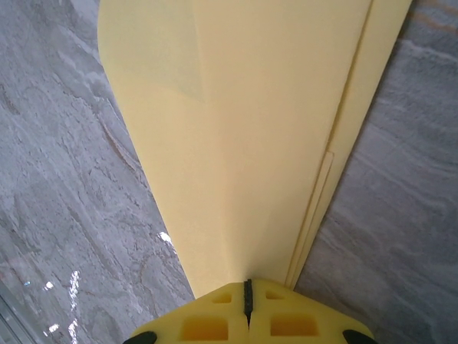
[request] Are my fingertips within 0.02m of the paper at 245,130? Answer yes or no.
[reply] No
